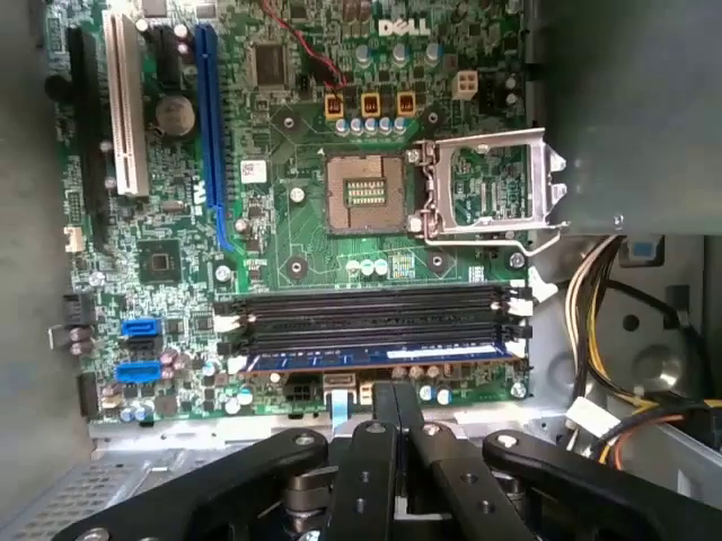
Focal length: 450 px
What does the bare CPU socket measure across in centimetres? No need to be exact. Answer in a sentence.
My estimate is 4 cm.
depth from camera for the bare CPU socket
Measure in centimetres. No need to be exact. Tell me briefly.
23 cm, roughly.
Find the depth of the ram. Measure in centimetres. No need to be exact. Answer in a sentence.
I'd estimate 23 cm.
